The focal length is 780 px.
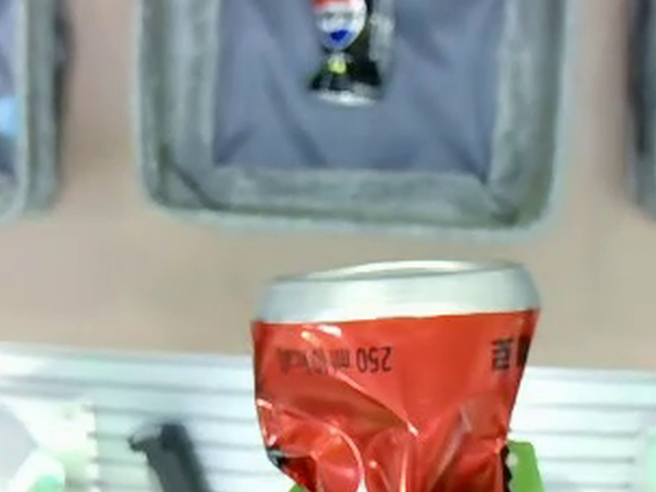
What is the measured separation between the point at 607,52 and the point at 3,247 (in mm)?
505

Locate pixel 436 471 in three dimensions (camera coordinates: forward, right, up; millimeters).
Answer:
(131, 18, -38)

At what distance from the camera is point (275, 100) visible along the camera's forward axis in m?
0.58

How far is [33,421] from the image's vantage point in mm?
804

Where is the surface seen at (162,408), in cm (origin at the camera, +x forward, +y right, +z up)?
(80.0, -17.2, -16.7)

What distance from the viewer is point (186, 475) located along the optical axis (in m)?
0.78

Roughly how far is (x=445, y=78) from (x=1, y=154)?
352 millimetres

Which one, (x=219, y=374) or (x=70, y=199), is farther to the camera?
(x=219, y=374)

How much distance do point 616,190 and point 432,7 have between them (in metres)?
0.20

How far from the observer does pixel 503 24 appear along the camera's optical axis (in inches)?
21.88

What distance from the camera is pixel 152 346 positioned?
63.3 cm

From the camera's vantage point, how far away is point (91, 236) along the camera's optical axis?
2.028ft

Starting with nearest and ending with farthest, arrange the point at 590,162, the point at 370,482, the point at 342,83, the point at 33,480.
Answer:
the point at 370,482, the point at 342,83, the point at 590,162, the point at 33,480

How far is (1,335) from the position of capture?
64.2 cm

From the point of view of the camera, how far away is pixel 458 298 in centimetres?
13.1

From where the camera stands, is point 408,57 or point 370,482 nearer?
point 370,482

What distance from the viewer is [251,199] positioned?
59.3 cm

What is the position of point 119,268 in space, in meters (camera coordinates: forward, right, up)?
(0.622, -0.167, -0.017)

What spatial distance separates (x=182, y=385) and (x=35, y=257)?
232 mm

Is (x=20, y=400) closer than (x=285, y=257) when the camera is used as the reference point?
No

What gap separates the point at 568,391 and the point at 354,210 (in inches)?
13.27

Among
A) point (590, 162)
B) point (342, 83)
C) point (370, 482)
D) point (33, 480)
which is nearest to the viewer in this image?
point (370, 482)

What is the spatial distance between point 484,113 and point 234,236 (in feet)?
0.69
